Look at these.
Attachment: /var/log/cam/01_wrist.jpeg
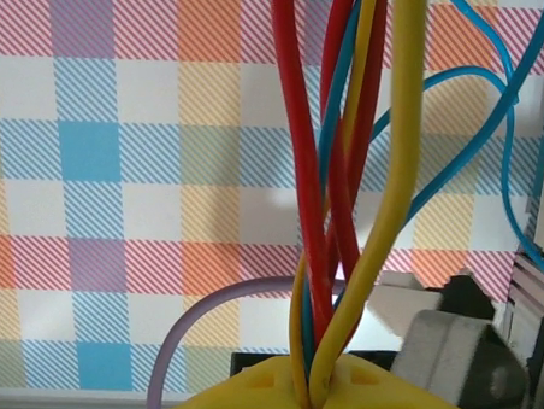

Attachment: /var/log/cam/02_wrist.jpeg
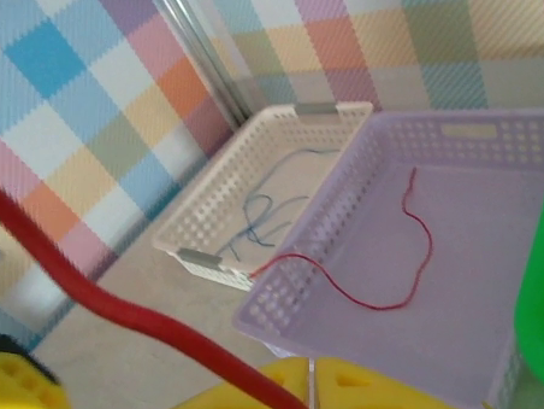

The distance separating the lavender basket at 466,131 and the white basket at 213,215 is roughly thirty-seven centimetres.
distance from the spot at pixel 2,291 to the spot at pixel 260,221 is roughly forty-one centimetres
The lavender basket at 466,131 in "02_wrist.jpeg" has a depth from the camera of fifty-four centimetres.
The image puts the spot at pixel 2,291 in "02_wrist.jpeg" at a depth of seventy-three centimetres.
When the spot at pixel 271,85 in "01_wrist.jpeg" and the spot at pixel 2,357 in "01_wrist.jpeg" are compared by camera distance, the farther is the spot at pixel 2,357 in "01_wrist.jpeg".
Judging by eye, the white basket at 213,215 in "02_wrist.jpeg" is seventy-one centimetres from the camera.
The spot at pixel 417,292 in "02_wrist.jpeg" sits forty-nine centimetres from the camera.
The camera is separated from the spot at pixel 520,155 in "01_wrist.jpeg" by sixty-seven centimetres.
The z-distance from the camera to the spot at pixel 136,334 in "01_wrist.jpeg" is seventy-six centimetres.
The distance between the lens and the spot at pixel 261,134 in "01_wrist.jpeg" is sixty-eight centimetres.
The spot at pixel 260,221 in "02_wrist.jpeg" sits seventy centimetres from the camera.
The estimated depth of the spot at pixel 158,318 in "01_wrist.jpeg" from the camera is seventy-six centimetres.
